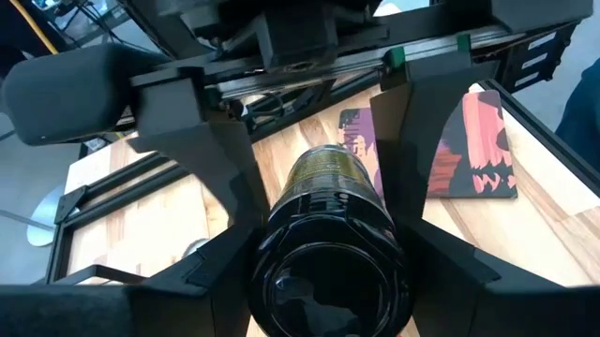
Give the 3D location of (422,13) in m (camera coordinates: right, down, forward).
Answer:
(0.043, -0.057, 0.108)

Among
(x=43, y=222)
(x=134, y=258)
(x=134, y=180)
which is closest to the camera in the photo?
(x=134, y=258)

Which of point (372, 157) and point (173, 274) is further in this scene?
point (372, 157)

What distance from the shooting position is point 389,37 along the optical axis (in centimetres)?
10.8

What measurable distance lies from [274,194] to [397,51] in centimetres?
36.2

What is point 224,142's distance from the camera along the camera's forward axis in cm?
10.6

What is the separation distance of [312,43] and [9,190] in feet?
9.30

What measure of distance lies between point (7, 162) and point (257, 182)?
3.10 metres

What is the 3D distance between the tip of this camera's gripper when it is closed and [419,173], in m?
0.04

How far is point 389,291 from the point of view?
7.2 centimetres

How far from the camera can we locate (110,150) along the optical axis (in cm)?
64.4

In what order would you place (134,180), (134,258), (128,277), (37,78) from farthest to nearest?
(134,180), (134,258), (128,277), (37,78)

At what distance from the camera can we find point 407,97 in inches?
3.90

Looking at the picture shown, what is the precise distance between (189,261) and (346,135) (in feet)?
1.34

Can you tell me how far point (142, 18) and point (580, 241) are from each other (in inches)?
20.65

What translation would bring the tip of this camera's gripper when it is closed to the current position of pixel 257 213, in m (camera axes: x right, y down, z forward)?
(-0.028, -0.003, 0.009)

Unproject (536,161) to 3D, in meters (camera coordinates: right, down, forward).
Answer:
(0.278, -0.012, 0.357)

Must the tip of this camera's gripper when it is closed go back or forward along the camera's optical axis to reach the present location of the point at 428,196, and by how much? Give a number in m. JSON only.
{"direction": "forward", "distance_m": 0.263}

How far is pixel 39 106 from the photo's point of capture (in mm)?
89

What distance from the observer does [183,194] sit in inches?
20.23

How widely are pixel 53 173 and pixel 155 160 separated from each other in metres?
2.01

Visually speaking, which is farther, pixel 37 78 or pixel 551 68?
pixel 551 68

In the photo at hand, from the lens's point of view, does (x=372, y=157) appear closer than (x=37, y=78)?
No

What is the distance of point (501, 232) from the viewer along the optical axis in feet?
1.09

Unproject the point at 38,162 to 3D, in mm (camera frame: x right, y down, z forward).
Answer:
(-1875, -65, 2136)

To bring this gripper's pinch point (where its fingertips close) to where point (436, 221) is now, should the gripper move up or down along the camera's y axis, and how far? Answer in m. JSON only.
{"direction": "down", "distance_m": 0.040}

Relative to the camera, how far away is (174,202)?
1.673ft
